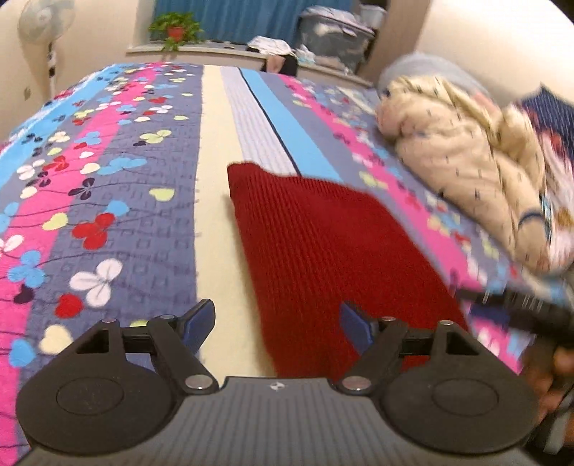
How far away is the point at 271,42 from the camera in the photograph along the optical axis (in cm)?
171.8

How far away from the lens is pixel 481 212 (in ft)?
1.981

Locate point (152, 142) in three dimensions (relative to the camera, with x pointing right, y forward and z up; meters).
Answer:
(-0.273, 0.505, 0.212)

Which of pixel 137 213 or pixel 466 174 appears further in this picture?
pixel 466 174

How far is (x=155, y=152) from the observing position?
1.567 ft

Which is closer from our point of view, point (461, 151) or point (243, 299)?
point (243, 299)

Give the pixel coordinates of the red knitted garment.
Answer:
(333, 251)

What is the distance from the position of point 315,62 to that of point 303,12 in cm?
71.0

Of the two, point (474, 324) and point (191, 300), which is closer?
point (191, 300)

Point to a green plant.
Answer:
[176,30]

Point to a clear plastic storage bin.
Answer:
(333, 39)

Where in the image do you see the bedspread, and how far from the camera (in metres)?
(107, 200), 0.354 metres

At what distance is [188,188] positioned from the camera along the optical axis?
1.377 feet

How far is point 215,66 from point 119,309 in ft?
4.629

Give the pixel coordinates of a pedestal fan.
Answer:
(45, 25)

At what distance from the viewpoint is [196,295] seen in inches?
11.23

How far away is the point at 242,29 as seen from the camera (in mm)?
1884

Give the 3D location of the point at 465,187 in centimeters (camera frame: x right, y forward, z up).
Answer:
(53.3, 61.4, 15.0)

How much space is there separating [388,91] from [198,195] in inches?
28.87

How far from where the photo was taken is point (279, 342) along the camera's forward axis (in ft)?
0.788

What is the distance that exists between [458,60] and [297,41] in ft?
4.701

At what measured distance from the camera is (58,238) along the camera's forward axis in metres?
0.277
